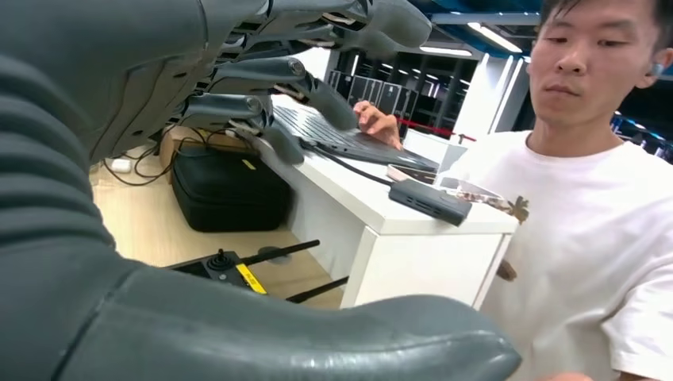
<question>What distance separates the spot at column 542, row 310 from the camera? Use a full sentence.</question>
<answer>The spot at column 542, row 310 lies at roughly 0.551 m from the camera.</answer>
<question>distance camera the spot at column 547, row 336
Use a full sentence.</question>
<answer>The distance between the lens and the spot at column 547, row 336 is 0.547 m.</answer>
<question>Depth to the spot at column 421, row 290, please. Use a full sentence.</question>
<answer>The depth of the spot at column 421, row 290 is 0.325 m.</answer>
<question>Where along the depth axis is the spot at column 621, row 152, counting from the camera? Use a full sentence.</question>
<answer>The spot at column 621, row 152 lies at roughly 0.521 m from the camera.</answer>
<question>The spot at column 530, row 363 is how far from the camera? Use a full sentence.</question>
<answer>In this image, the depth of the spot at column 530, row 363 is roughly 0.563 m.</answer>
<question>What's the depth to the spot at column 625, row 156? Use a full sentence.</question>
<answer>Relative to the camera, the spot at column 625, row 156 sits at a depth of 0.517 m.</answer>
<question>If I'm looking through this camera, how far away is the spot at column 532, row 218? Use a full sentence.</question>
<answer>The distance from the camera to the spot at column 532, row 218 is 0.568 m.</answer>
